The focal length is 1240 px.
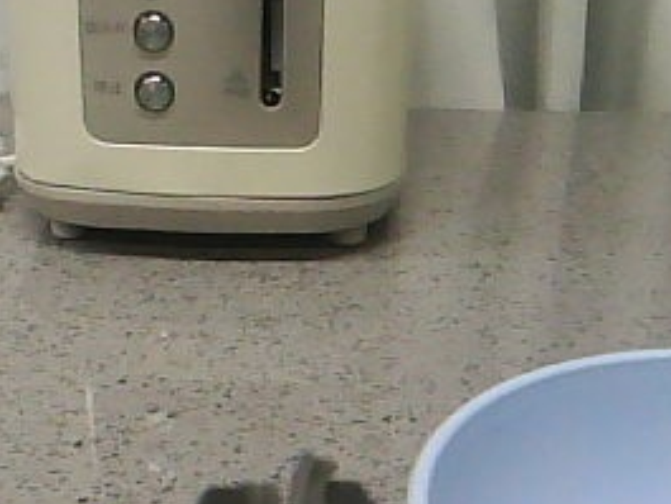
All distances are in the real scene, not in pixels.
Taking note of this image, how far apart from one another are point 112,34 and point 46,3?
0.98 inches

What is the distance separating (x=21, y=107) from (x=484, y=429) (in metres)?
0.271

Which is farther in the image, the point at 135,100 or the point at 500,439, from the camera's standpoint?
the point at 135,100

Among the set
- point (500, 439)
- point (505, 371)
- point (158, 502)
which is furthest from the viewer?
point (505, 371)

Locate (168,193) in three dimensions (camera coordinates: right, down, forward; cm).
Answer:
(-5.9, -2.1, 43.9)

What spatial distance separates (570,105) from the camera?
2.310 feet

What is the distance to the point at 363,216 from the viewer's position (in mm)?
457

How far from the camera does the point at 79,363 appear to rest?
370 millimetres

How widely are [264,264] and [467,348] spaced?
0.312 ft

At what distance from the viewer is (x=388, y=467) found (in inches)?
12.56

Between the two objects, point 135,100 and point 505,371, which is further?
point 135,100

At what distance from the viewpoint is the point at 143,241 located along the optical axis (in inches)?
18.53

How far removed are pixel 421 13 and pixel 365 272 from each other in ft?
0.882

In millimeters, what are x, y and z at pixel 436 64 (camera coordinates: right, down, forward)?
(55, -103, 687)

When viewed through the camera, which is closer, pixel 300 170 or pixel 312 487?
pixel 312 487

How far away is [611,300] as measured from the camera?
0.433 meters

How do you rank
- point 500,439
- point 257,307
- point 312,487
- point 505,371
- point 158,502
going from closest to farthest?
point 312,487 → point 500,439 → point 158,502 → point 505,371 → point 257,307

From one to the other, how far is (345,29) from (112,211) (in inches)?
4.14

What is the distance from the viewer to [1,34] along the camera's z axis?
66.9 centimetres

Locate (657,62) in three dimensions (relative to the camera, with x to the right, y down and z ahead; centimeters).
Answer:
(18.0, -10.7, 71.1)

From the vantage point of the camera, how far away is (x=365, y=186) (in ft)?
1.475

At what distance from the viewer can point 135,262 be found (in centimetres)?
45.0

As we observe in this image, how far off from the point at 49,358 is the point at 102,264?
0.079 m
